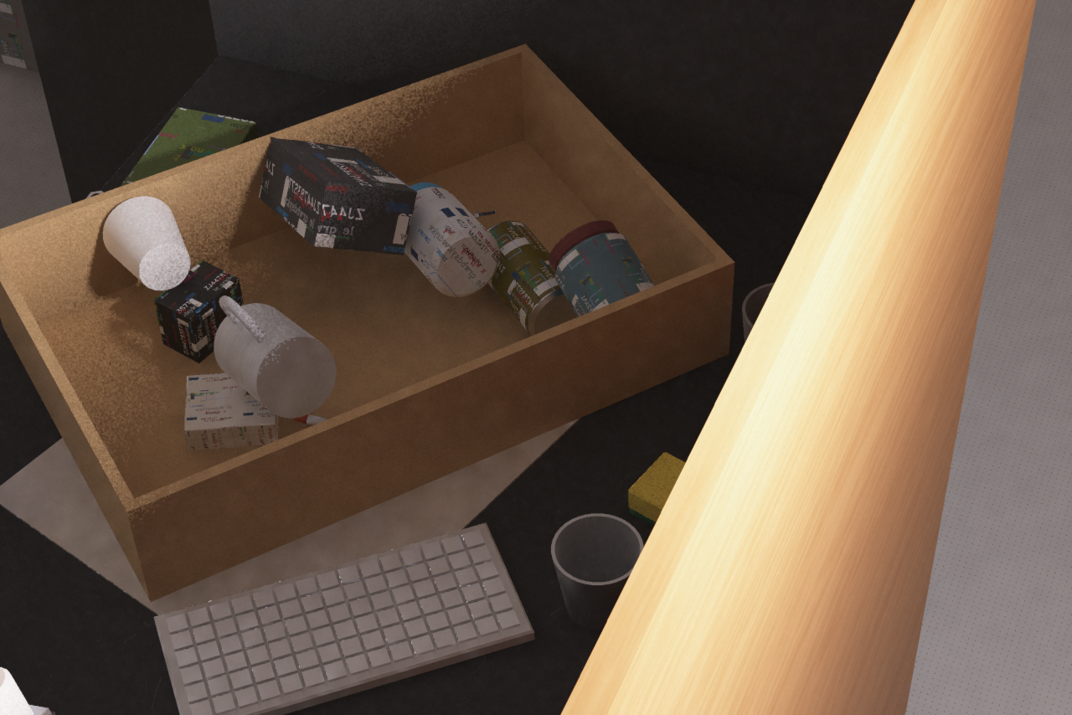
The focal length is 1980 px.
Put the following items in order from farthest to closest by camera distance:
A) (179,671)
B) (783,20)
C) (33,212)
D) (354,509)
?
(33,212)
(783,20)
(354,509)
(179,671)

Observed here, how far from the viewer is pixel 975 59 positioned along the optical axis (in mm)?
1540

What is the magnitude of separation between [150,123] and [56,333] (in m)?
1.270

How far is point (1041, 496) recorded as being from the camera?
2.888m

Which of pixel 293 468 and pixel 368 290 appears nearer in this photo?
pixel 293 468

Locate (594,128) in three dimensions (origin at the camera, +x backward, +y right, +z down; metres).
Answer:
(-1.983, 0.058, -0.230)

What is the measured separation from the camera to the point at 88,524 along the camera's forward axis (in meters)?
1.788

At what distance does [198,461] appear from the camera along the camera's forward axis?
1.835 m

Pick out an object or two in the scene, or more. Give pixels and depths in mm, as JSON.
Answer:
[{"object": "jar", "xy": [597, 267], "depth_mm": 1830}]

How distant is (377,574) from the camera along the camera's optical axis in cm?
172.1

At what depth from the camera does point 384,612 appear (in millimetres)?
1690

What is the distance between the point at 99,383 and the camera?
1911 mm

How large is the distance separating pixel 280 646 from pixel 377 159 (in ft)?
1.989

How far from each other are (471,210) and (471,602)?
0.527m

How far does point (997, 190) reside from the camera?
1.955m

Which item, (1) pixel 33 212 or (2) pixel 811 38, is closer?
(2) pixel 811 38

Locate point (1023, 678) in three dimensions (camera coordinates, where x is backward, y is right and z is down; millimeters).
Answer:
(-2661, 656, 432)

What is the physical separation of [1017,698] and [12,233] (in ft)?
4.857
